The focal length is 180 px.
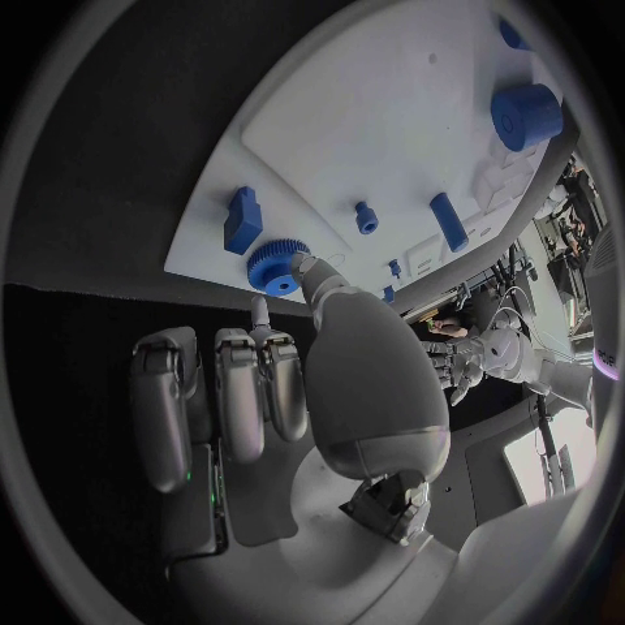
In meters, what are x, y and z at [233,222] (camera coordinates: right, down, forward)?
(-0.037, -0.036, 0.080)

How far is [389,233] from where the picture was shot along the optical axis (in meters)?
0.139

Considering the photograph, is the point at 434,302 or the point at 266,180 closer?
the point at 266,180

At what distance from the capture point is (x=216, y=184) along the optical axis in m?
0.073

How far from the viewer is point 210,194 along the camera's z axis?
3.02 inches

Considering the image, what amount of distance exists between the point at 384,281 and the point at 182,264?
28.3 centimetres

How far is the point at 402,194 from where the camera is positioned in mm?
100

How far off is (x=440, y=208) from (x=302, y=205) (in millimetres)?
105

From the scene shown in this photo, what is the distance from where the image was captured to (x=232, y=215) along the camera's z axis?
8.1 centimetres

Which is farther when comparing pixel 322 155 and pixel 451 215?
pixel 451 215

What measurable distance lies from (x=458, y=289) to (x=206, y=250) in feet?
5.913

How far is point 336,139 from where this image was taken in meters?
0.062

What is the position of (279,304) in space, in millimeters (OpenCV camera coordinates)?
(-40, -8, 247)

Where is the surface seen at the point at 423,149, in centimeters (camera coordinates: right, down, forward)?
(6.7, -7.4, 7.1)

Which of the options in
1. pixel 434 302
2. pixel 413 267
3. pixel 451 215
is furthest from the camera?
pixel 434 302

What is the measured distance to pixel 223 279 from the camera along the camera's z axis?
14.6cm

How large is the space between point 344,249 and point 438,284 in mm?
454

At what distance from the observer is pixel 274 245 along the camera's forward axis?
0.416 feet

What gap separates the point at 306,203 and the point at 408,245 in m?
0.150

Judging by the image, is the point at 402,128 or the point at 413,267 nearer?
the point at 402,128

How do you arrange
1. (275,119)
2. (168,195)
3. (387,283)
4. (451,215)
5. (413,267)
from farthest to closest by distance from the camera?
(387,283) > (413,267) > (451,215) > (168,195) > (275,119)

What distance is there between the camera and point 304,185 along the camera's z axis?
0.259ft

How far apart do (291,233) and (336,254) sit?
0.059 m
